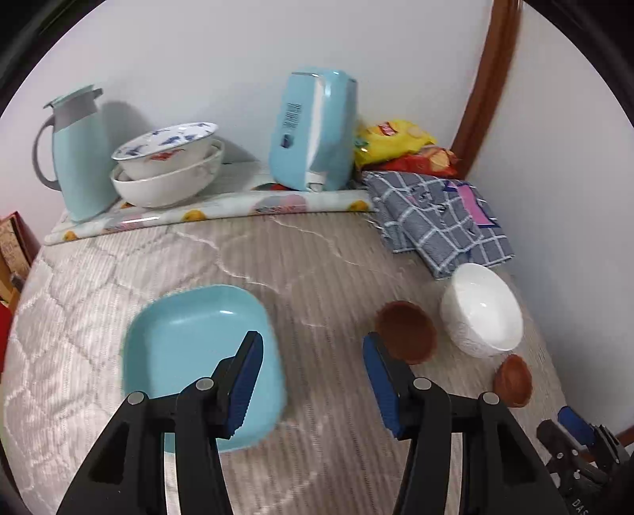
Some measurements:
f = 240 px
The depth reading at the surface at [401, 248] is 329 mm.
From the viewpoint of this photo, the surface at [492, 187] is 472 mm away.
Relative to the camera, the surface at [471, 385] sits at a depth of 223 mm.
